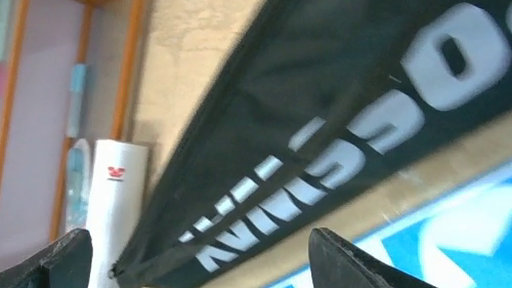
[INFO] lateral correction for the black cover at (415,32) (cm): 9.4 to the right
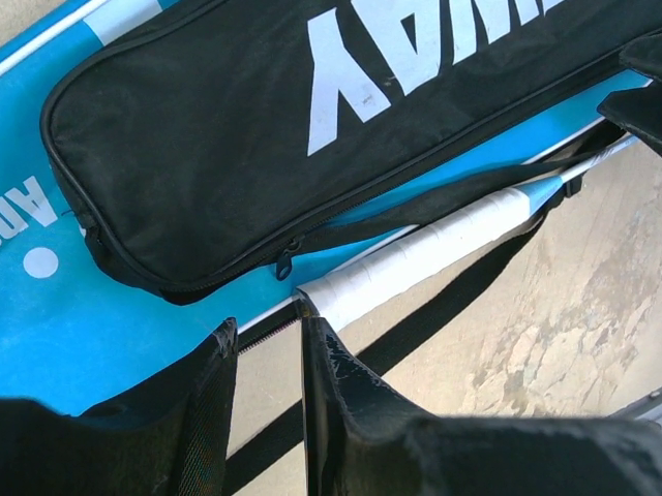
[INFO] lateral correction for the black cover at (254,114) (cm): 1.1 to the left
